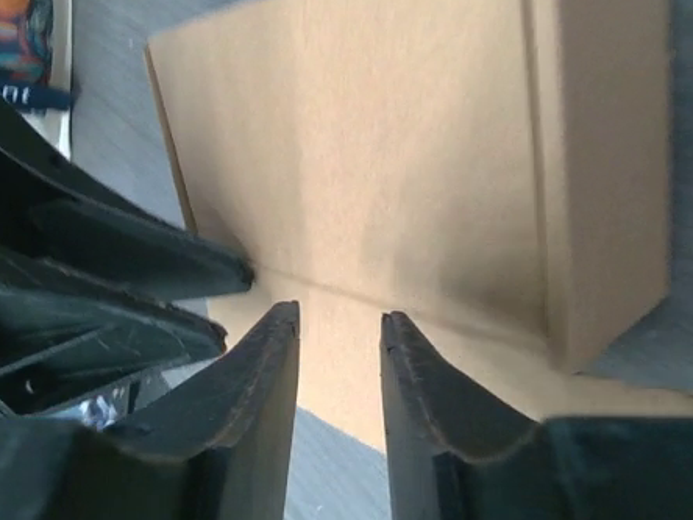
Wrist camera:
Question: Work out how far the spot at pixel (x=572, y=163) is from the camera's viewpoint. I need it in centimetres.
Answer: 12.0 cm.

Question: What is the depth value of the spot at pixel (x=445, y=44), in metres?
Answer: 0.133 m.

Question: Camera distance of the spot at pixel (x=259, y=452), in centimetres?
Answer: 8.7 cm.

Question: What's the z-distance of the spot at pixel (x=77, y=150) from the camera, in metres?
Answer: 0.536 m.

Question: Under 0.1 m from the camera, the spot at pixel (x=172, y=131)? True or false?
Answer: False.

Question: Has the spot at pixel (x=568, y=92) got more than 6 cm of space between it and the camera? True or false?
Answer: True.

